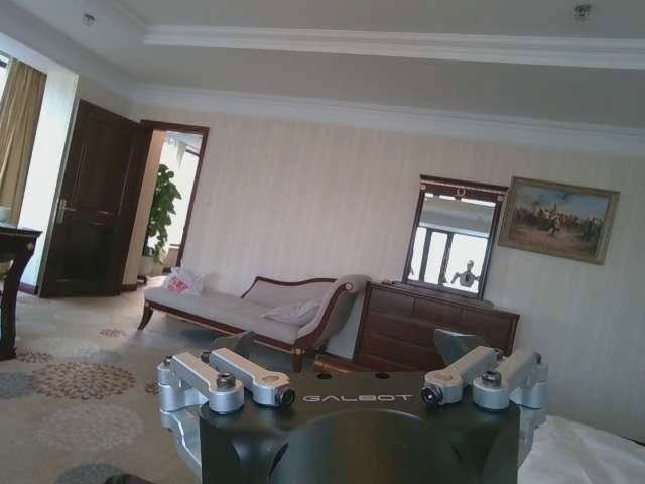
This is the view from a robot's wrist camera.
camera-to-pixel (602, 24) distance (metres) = 2.2
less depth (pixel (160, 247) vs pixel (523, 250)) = pixel (523, 250)
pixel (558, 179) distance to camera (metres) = 3.2
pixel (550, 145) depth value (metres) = 3.2
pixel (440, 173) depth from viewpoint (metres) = 3.5
